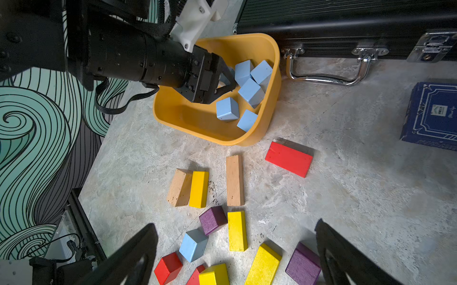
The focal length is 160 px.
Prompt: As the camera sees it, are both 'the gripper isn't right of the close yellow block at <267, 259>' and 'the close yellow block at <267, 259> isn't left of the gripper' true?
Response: yes

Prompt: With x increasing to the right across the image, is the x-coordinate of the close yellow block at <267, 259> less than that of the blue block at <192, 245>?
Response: no

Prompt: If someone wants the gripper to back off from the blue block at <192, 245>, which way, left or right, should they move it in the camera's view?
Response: right

